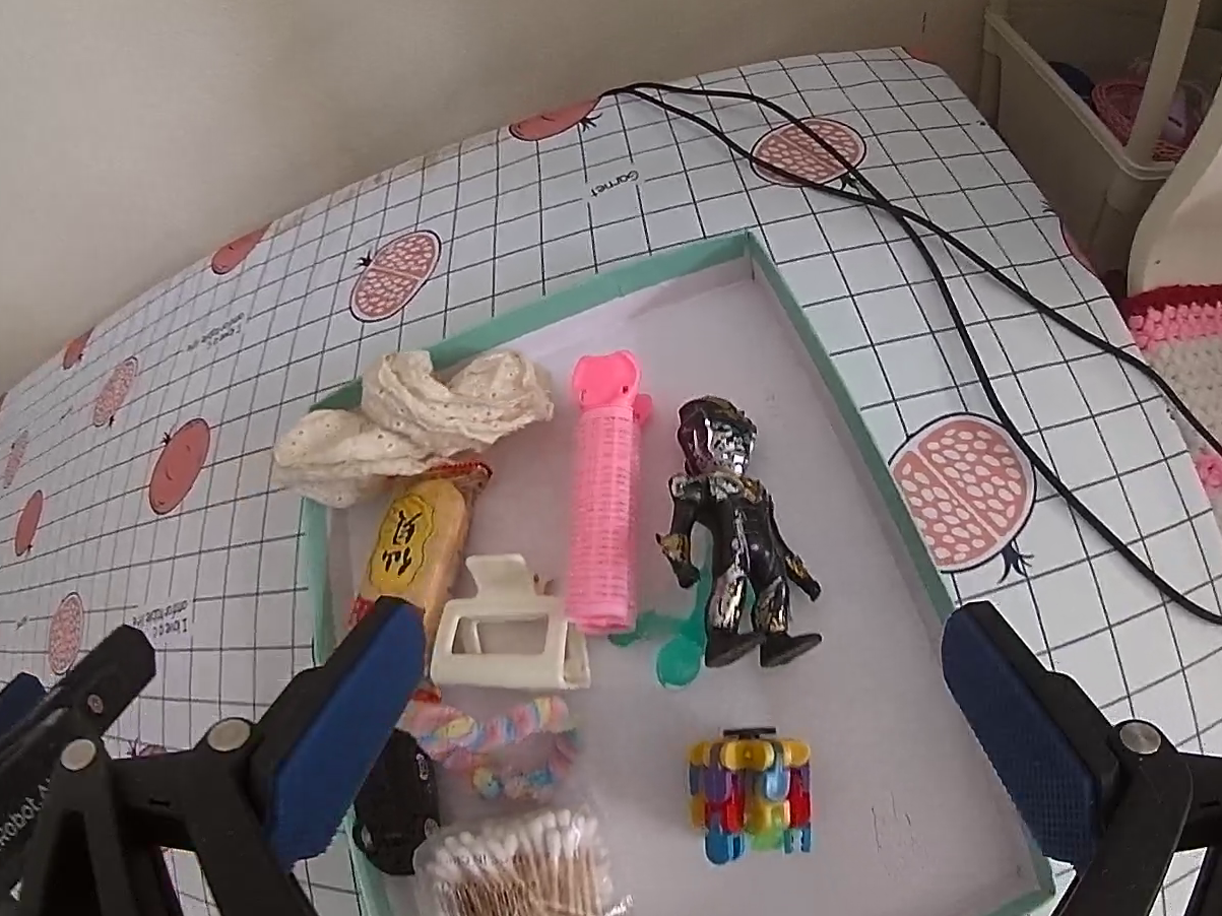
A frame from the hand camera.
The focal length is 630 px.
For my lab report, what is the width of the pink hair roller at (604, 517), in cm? 2.3 cm.
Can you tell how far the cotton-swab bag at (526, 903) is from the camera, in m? 0.156 m.
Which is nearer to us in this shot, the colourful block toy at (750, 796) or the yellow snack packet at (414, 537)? The colourful block toy.
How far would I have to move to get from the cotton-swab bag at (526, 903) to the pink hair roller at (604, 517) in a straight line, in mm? 139 mm.
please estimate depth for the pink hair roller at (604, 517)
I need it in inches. 8.3 in.
